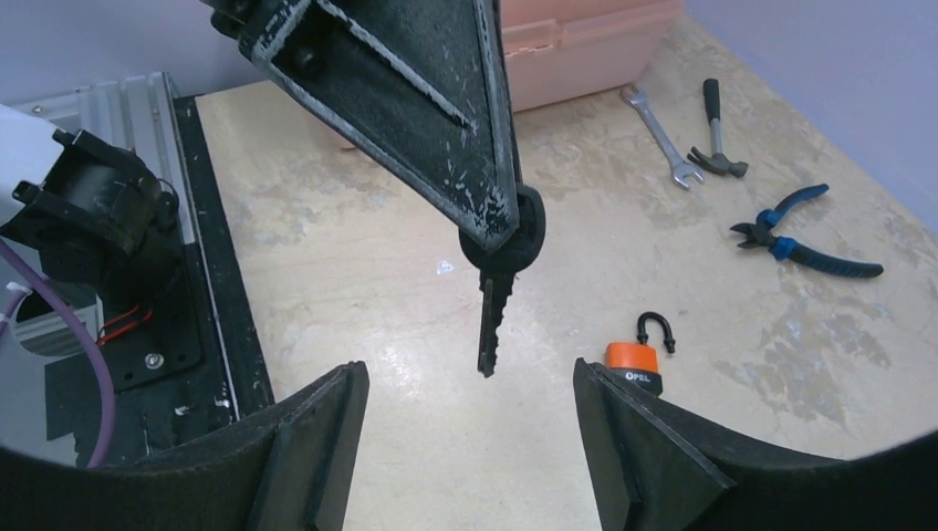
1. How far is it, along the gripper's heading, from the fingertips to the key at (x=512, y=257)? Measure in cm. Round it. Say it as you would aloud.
Two centimetres
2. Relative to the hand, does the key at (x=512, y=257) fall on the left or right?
Right
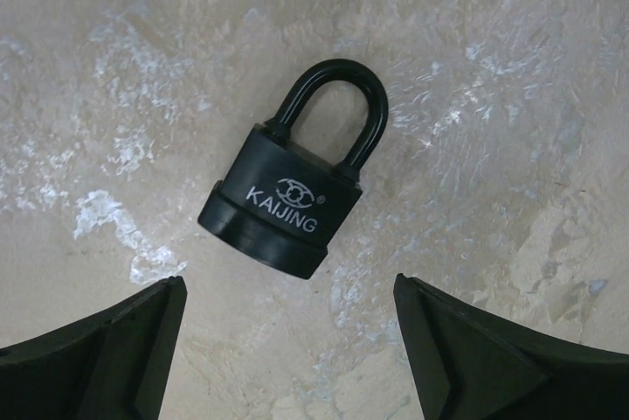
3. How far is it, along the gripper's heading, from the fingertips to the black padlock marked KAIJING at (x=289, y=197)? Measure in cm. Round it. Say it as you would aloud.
Three centimetres
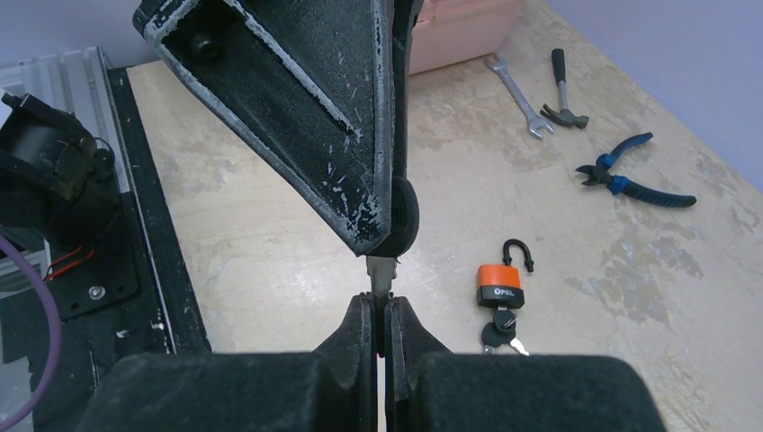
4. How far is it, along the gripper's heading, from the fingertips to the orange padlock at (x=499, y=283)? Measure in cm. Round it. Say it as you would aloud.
Fifteen centimetres
